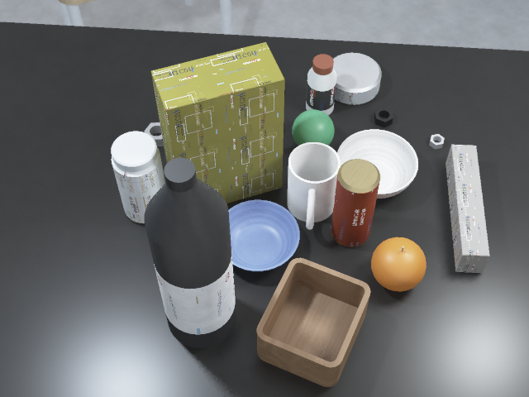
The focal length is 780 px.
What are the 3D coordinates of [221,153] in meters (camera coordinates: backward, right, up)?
(-1.012, -0.055, 0.058)

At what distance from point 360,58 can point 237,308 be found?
0.455 meters

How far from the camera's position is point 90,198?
111.2cm

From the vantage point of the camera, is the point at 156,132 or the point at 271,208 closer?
the point at 271,208

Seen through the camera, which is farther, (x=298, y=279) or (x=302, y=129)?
(x=302, y=129)

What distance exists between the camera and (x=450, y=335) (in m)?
0.990

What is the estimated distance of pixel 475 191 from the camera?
3.483 feet

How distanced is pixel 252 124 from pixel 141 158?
5.72 inches

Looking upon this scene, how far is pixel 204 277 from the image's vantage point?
33.08 inches

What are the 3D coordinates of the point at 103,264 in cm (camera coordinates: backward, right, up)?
(-105.1, -21.5, -8.8)

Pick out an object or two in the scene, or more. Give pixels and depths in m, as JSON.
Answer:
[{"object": "mug", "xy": [312, 193], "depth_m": 1.017}, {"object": "can", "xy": [356, 78], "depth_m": 1.195}]

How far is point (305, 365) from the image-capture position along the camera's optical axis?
36.49 inches

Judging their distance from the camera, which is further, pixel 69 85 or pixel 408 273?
pixel 69 85

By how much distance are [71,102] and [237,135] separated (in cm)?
35.4

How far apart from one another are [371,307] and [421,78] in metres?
0.417

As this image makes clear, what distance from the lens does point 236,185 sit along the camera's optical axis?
1.080 metres

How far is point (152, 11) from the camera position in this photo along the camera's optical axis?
2.465 metres

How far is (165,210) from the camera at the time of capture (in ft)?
2.543
